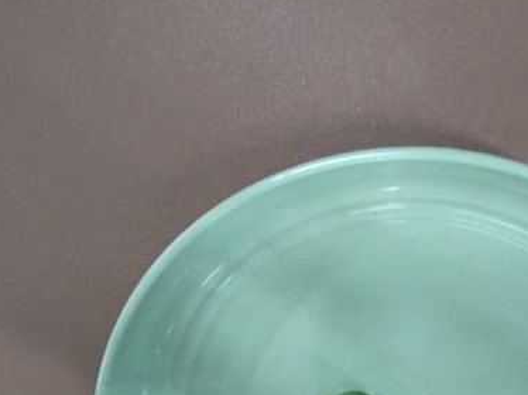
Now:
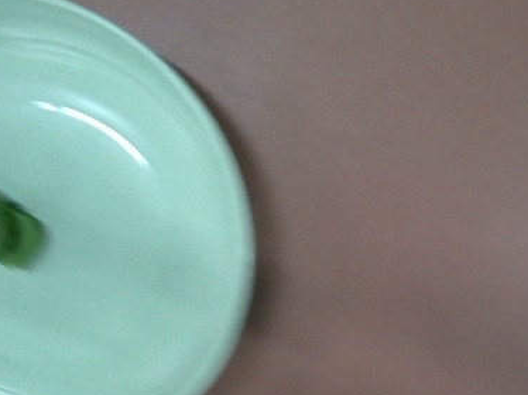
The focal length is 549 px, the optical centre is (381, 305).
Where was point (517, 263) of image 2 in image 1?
out of view
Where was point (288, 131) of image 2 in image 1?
out of view
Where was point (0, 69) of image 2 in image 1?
[416, 235]
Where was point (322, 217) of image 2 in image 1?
out of view
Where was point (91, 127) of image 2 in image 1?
[513, 324]
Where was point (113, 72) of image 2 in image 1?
out of view
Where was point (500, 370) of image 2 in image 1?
out of view
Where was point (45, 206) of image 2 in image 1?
out of view
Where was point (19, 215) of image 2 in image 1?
out of view
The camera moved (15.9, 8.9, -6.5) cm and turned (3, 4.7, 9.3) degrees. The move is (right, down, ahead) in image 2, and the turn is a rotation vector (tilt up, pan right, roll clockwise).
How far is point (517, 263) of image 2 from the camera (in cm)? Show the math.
Match in image 1: out of view, so can't triangulate
Depth ~ 26.7 cm
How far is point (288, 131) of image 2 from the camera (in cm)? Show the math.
Match in image 1: out of view, so can't triangulate
Depth ~ 25.0 cm
